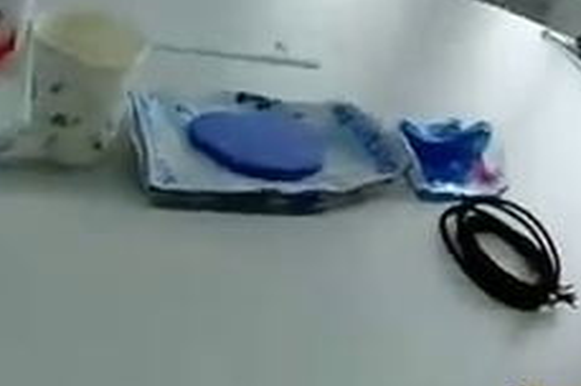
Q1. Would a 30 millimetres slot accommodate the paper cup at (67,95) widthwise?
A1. No

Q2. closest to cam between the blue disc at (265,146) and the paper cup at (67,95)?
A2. The paper cup sits closer.

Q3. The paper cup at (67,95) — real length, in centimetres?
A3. It measures roughly 9.3 centimetres.

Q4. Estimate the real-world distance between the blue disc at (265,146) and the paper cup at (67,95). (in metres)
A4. Around 0.156 metres, point to point.

